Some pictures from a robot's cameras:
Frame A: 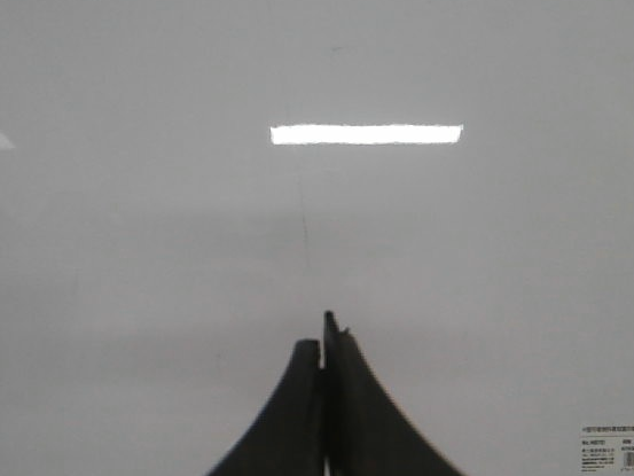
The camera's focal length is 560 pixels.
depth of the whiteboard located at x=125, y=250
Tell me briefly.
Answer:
Its depth is about 0.322 m.
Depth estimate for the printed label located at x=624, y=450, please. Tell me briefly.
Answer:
Close to 0.337 m.
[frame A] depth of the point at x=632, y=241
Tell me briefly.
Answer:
Depth: 0.314 m.
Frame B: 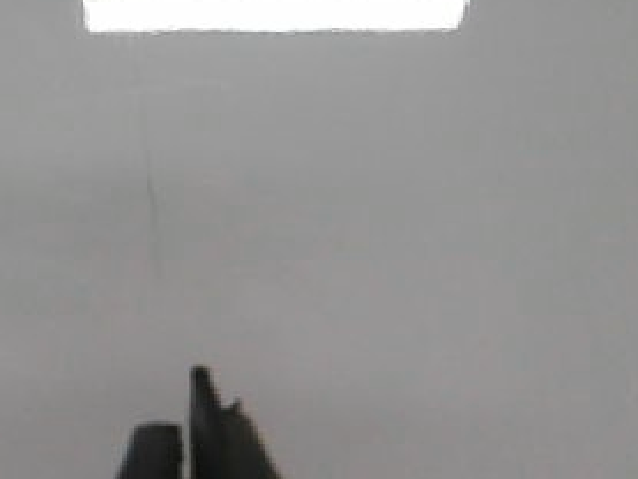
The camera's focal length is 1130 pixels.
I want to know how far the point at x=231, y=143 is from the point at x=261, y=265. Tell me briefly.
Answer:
It comes to 0.035 m.
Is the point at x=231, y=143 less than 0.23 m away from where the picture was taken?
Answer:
Nope.
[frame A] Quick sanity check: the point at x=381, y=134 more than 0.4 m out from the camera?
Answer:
Nope.
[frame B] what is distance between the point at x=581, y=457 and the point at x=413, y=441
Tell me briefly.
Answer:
Around 0.048 m, point to point.
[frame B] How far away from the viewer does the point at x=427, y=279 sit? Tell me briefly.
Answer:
Roughly 0.324 m from the viewpoint.
